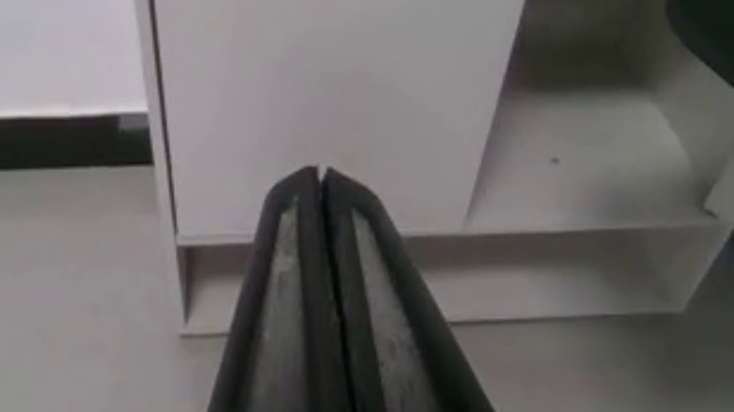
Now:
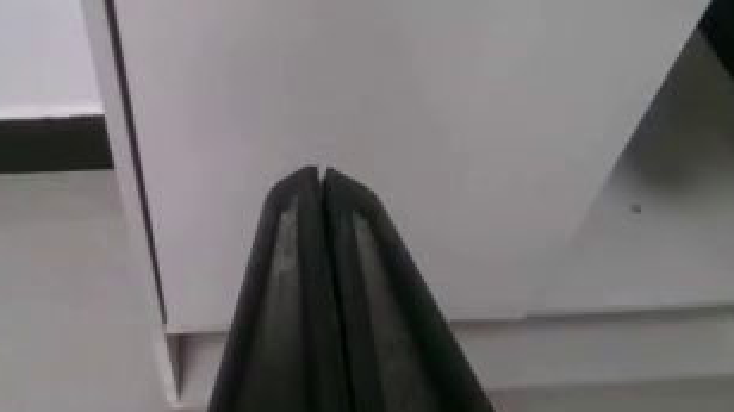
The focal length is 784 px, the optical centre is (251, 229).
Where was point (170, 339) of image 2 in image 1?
[180, 252]
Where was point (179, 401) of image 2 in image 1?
[187, 325]
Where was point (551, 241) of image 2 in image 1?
[476, 155]
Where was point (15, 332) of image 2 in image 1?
[52, 283]
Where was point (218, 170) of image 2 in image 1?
[223, 81]
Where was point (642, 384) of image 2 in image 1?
[578, 322]
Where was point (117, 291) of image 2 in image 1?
[137, 254]
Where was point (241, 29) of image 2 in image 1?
out of view
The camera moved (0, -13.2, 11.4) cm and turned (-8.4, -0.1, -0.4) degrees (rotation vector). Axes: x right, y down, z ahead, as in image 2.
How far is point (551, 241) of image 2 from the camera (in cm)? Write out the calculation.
In image 1: (476, 155)
Lens distortion: small
Corrected for the turn = (476, 155) rotated by (8.4, 0.1, 0.4) degrees = (484, 38)
Parallax in y = 38 − 241 = -203 px
Pixels from centre = 38 − 229 = -191 px
Depth = (focal length × move down − pixels from centre × move ahead) / parallax = (784 × (-13.2) − (-191) × 11.4) / (-203) = (-10348.8 − (-2177.4)) / (-203) = -8171.4 / (-203) = 40.3 cm
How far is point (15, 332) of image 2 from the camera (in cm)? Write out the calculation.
In image 1: (52, 283)
Lens distortion: small
Corrected for the turn = (52, 283) rotated by (8.4, 0.1, 0.4) degrees = (53, 166)
Parallax in y = 166 − 332 = -166 px
Pixels from centre = 166 − 229 = -63 px
Depth = (focal length × move down − pixels from centre × move ahead) / parallax = (784 × (-13.2) − (-63) × 11.4) / (-166) = (-10348.8 − (-718.2)) / (-166) = -9630.6 / (-166) = 58.0 cm
